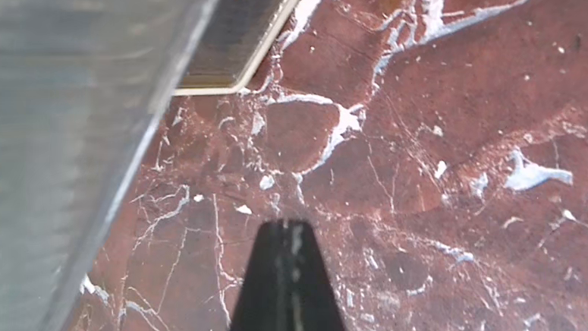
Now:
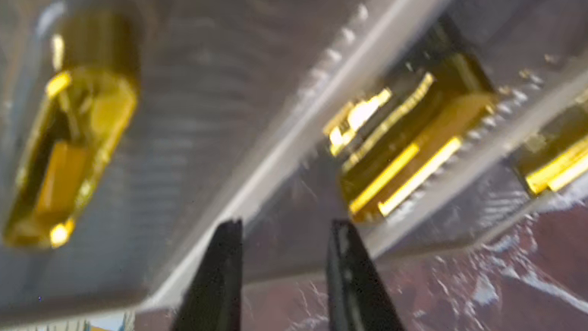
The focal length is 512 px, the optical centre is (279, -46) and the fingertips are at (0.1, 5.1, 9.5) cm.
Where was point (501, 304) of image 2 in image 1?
[267, 126]
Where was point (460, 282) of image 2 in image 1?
[244, 127]
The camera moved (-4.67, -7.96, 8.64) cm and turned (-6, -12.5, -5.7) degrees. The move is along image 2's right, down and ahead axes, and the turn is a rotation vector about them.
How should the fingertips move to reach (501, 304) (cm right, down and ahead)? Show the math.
In image 1: (267, 126)
Lens distortion: small
With the camera's turn undone = (267, 126) rotated by (6, 12.5, 5.7) degrees = (364, 74)
Disparity in y = 74 - 304 = -230 px
Pixels from centre = 74 - (-46) = 120 px
Depth = (focal length * move down - pixels from centre * move ahead) / disparity = (512 * (-7.96) - 120 * 8.64) / (-230) = (-4075.52 - 1036.8) / (-230) = -5112.32 / (-230) = 22.2 cm
Right of the camera ~ 9.7 cm
Down from the camera ~ 14.1 cm
From the fingertips = (right, down, depth) - fingertips = (9.7, 14.1, 22.2) - (0.1, 5.1, 9.5) = (9.6, 9.0, 12.7) cm
Would closing now pinch that exact spot? no
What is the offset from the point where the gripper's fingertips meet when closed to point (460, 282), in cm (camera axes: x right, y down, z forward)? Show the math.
In image 1: (244, 127)
Lens distortion: small
With the camera's turn undone = (244, 127) rotated by (6, 12.5, 5.7) degrees = (342, 71)
Disparity in y = 71 - 282 = -211 px
Pixels from centre = 71 - (-46) = 117 px
Depth = (focal length * move down - pixels from centre * move ahead) / disparity = (512 * (-7.96) - 117 * 8.64) / (-211) = (-4075.52 - 1010.88) / (-211) = -5086.4 / (-211) = 24.1 cm
Right of the camera ~ 8.5 cm
Down from the camera ~ 14.4 cm
From the fingertips = (right, down, depth) - fingertips = (8.5, 14.4, 24.1) - (0.1, 5.1, 9.5) = (8.4, 9.3, 14.6) cm
Would closing now pinch that exact spot? no
